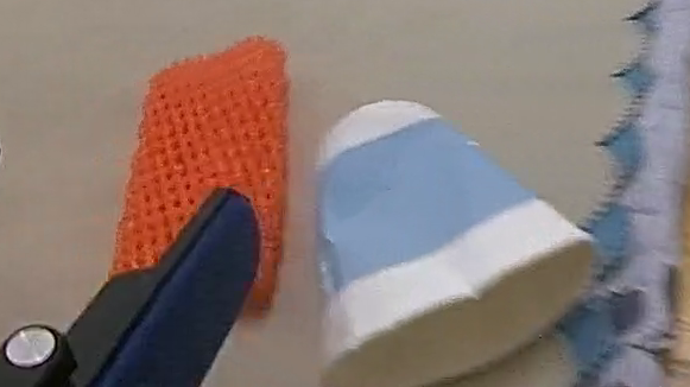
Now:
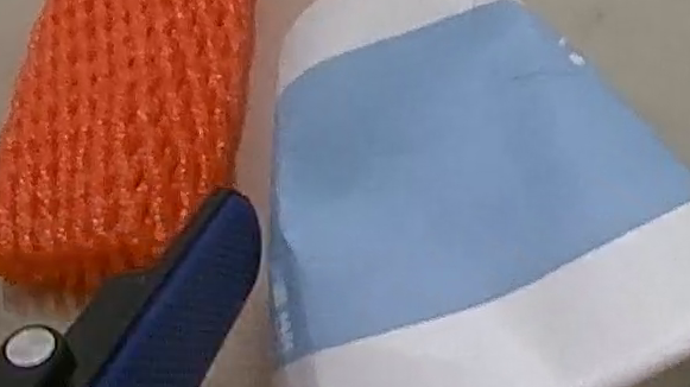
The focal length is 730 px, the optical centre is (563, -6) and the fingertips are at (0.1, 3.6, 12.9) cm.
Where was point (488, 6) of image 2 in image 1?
[425, 121]
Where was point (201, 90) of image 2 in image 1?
[262, 190]
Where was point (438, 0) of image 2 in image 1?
[399, 119]
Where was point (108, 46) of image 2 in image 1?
[195, 168]
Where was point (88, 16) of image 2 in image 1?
[176, 152]
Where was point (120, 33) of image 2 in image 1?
[202, 160]
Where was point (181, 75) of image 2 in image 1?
[248, 181]
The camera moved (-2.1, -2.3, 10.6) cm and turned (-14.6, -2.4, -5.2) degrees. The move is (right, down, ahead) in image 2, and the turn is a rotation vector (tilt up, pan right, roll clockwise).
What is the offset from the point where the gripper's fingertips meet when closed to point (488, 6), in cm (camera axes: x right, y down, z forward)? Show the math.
Same point in image 1: (425, 121)
Lens distortion: small
Without the rotation = (425, 121) rotated by (14.6, 2.4, 5.2) degrees = (455, -78)
Disparity in y = -78 - 6 = -84 px
Pixels from centre = -78 - (-6) = -72 px
Depth = (focal length * move down - pixels from centre * move ahead) / disparity = (730 * (-2.3) - (-72) * 10.6) / (-84) = (-1679 - (-763.2)) / (-84) = -915.8 / (-84) = 10.9 cm
Right of the camera = (x - centre x) * depth / focal length = (488 - 563) * 10.9 / 730 = -1.1 cm
Down from the camera = (y - centre y) * depth / focal length = (6 - (-6)) * 10.9 / 730 = 0.2 cm
From the fingertips = (right, down, depth) - fingertips = (-1.1, 0.2, 10.9) - (0.1, 3.6, 12.9) = (-1.2, -3.4, -2.0) cm
Between the fingers? no
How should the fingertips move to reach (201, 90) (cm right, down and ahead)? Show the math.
Same point in image 1: (262, 190)
Lens distortion: too large to triangulate
Estimated depth ≈ 14.2 cm
Right of the camera ≈ -7.8 cm
Down from the camera ≈ 2.1 cm
From the fingertips = (right, down, depth) - fingertips = (-7.8, 2.1, 14.2) - (0.1, 3.6, 12.9) = (-7.9, -1.5, 1.3) cm
Between the fingers? no
